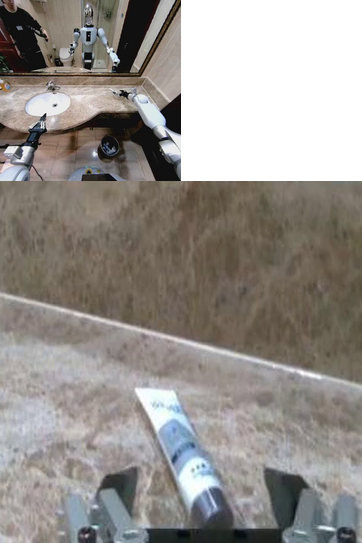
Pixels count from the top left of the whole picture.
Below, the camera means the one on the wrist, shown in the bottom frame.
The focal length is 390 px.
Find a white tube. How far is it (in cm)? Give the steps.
Position in the image: (176, 436)
Edges: (169, 463), (204, 449)
Size in pixels = √((204 − 169)² + (463 − 449)²) = 38 px
Actual size ≈ 2.2 cm
Distance = focal length × actual size ÷ size in pixels = 390 × 2.2 ÷ 38 = 22.6 cm
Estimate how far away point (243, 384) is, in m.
0.316
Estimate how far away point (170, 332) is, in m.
0.364
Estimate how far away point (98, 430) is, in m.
0.282
